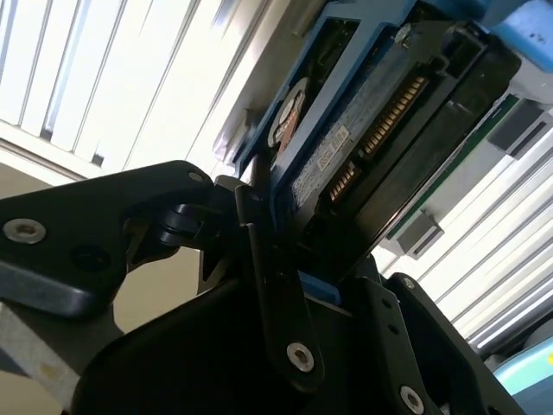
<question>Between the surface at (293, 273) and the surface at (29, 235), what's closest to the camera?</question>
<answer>surface at (29, 235)</answer>
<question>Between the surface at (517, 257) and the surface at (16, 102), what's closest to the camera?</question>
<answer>surface at (16, 102)</answer>
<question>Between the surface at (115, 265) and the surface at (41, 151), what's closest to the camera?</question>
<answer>surface at (115, 265)</answer>
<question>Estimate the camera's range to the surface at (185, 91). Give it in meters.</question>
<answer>0.248</answer>
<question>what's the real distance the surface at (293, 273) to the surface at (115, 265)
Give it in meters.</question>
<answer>0.041</answer>
